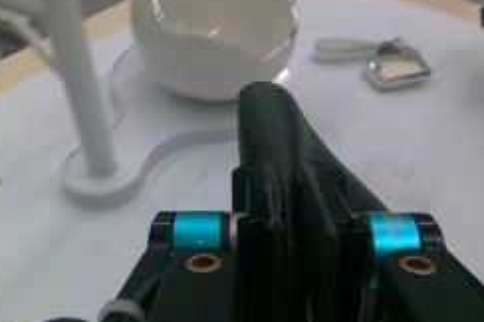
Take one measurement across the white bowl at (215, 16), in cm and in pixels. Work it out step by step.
Physical size ≈ 12.9 cm
Opposite edges: (133, 27), (296, 27)
Size in the image = 296 - 133 = 163 px
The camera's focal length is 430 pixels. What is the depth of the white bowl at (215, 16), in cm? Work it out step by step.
Depth = focal length * physical size / size in the image = 430 * 12.9 / 163 = 34.0 cm
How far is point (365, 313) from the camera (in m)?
0.088
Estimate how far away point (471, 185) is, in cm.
34.4
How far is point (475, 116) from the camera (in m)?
0.409
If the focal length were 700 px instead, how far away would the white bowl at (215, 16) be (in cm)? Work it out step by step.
Depth = focal length * physical size / size in the image = 700 * 12.9 / 163 = 55.4 cm
